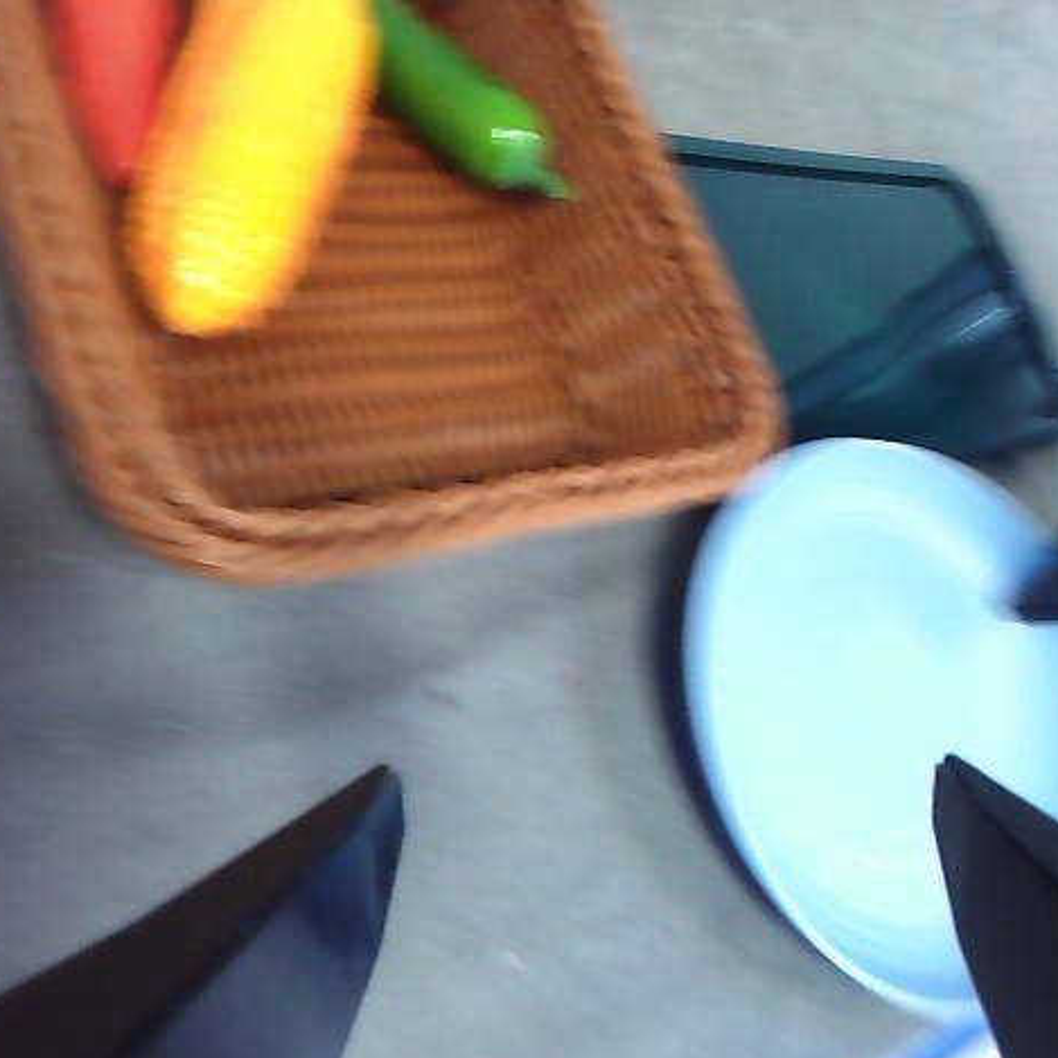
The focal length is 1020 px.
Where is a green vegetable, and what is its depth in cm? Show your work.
Position in the image: (463, 102)
Edge pixels: (378, 43), (570, 196)
Size in the image = √((570 − 378)² + (196 − 43)²) = 246 px
Physical size ≈ 7.9 cm
Distance = focal length × physical size ÷ size in the image = 1020 × 7.9 ÷ 246 = 32.8 cm
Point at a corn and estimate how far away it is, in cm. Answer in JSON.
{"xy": [251, 147], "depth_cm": 27.2}
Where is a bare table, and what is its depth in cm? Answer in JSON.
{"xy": [454, 747], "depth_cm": 30.0}
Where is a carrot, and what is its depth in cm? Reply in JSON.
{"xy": [116, 68], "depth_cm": 28.2}
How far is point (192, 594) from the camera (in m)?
0.28
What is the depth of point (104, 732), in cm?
25.5
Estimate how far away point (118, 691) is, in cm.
26.0
